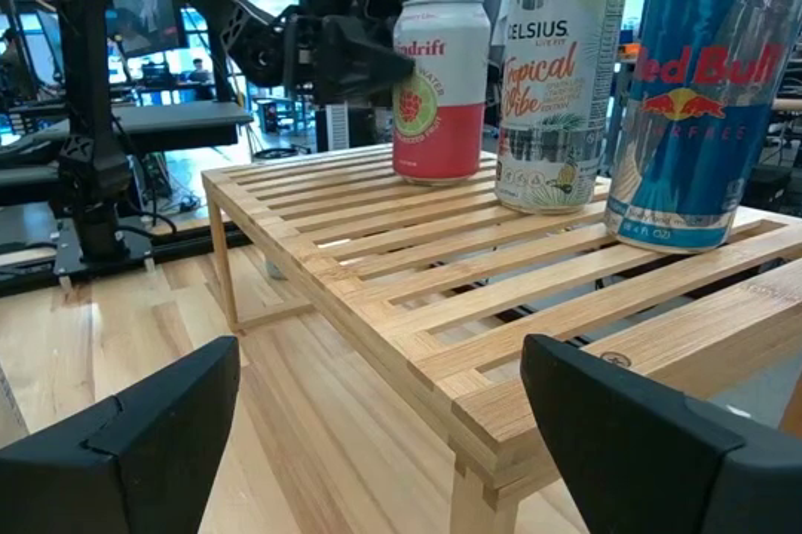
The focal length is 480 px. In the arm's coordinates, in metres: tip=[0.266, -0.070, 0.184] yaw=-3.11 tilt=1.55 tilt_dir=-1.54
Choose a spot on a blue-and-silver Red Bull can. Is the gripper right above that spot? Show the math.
Blue-and-silver Red Bull can: at (716, 42)
Where the gripper would land: (388, 458)
Error right in the image ≈ 0.138 m
Error up in the image ≈ 0.107 m
Image right, in the arm's axes = (cos(yaw), sin(yaw)) = (cos(-3.11), sin(-3.11)) = (-1.000, -0.032)
Image up, in the arm's axes = (-sin(yaw), cos(yaw)) = (0.032, -1.000)
Move = error right × image right + error up × image up = 0.138 × (-1.000, -0.032) + 0.107 × (0.032, -1.000) = (-0.135, -0.111) m
Goal = tip + move = (0.266, -0.070) + (-0.135, -0.111) = (0.131, -0.181) m
Length of the move = √((-0.135)² + (-0.111)²) = 0.175 m
Lined up (within 0.02 m)? 0.175 ≥ 0.02, so no
